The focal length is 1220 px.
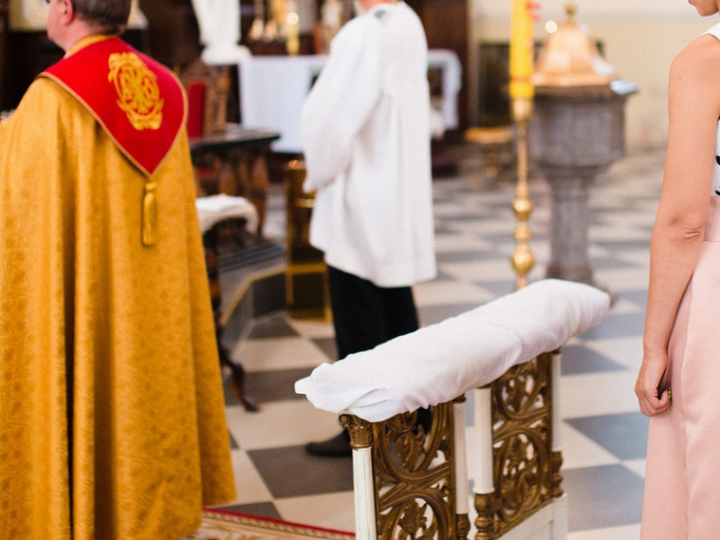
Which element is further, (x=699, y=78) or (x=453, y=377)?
(x=453, y=377)

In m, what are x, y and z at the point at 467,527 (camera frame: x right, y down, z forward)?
(0.23, 0.55, 2.67)

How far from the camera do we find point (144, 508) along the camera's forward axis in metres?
3.16

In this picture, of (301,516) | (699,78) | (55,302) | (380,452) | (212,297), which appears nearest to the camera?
(699,78)

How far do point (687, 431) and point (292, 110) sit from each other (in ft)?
30.4

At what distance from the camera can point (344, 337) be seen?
4.23 meters

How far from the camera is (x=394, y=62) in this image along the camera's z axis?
405 cm

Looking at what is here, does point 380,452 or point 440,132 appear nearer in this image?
point 380,452

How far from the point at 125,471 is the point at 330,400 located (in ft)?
3.48

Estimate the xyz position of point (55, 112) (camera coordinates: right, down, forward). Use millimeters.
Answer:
(-745, -389, 3050)

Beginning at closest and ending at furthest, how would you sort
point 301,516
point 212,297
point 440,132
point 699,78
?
point 699,78, point 301,516, point 212,297, point 440,132

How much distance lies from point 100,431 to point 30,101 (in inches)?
33.4

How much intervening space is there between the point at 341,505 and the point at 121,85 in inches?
59.4

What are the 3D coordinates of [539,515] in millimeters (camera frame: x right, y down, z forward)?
(426, 581, 2927)

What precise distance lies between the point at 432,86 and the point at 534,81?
5.99 m

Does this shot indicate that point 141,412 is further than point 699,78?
Yes

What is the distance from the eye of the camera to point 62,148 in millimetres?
3065

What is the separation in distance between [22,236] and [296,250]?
3.19m

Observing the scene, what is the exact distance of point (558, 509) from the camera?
299 centimetres

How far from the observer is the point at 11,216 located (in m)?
3.07

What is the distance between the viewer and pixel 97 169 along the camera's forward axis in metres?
3.11

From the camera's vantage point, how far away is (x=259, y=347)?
5802 mm

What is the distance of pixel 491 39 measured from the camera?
51.9 feet
